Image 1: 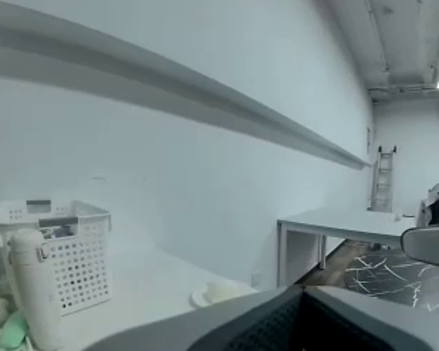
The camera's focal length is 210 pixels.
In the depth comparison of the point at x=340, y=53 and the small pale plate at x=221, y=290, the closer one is the small pale plate at x=221, y=290.
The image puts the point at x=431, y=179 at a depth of 2.88 meters.
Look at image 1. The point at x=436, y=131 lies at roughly 2.83 meters from the camera.
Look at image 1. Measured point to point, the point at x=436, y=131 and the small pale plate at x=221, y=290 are 5.06 meters apart.
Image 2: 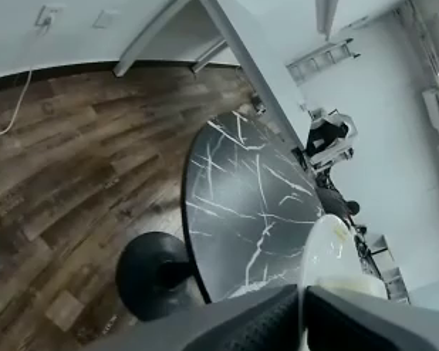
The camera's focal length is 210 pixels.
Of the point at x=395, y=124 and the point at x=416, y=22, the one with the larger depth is the point at x=395, y=124.
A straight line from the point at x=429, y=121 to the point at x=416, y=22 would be 2.16 meters long.
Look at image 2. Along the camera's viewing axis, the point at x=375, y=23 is 2.87 meters out.
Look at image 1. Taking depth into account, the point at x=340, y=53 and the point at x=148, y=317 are 2.94 meters apart.
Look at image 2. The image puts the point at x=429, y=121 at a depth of 3.00 meters.
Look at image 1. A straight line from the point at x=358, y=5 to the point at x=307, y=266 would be 2.97 meters long.
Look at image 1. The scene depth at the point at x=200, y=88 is 1.03 meters.
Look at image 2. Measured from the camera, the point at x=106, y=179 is 1.02 meters away.
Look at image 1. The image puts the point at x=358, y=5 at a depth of 1.68 meters.
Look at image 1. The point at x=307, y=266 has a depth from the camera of 1.95 meters.
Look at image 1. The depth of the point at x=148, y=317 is 0.45 meters.
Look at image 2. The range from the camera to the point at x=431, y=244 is 3.80 meters.
